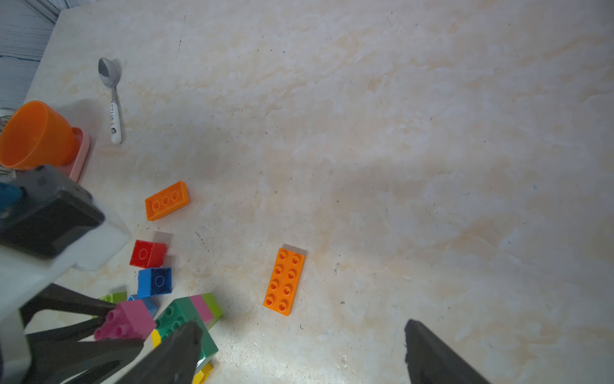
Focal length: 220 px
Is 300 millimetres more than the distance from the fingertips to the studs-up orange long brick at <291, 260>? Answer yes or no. yes
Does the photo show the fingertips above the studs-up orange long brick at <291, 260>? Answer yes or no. no
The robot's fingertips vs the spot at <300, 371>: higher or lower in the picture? higher
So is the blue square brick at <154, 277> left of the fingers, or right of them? left
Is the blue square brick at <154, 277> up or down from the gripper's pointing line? down
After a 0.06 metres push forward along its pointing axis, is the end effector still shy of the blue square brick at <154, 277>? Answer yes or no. yes
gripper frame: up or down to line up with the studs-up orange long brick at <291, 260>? down
